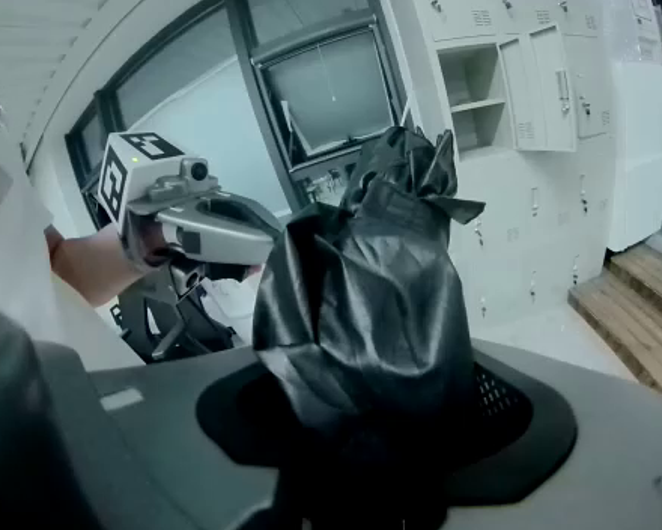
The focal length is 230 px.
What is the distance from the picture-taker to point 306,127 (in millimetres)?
1507

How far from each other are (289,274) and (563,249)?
129.2 centimetres

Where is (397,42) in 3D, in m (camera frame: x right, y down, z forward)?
(0.283, -1.146, 0.809)

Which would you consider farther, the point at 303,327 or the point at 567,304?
the point at 567,304

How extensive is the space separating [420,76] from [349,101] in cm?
77.1

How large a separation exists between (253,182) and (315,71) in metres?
0.911

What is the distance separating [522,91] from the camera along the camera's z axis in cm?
44.4

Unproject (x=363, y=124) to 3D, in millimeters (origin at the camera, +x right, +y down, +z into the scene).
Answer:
(193, -993, 1412)

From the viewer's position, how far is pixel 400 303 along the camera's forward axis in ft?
0.257

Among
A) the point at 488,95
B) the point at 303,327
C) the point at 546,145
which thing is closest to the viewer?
the point at 303,327

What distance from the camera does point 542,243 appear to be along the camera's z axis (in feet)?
2.454

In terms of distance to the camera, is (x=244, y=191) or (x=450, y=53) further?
(x=244, y=191)

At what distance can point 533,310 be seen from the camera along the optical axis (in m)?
0.927

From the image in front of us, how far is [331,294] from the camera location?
0.275 feet

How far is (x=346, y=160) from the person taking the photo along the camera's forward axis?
4.518 feet

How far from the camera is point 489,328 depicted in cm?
102.9

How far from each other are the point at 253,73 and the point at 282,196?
34.35 inches
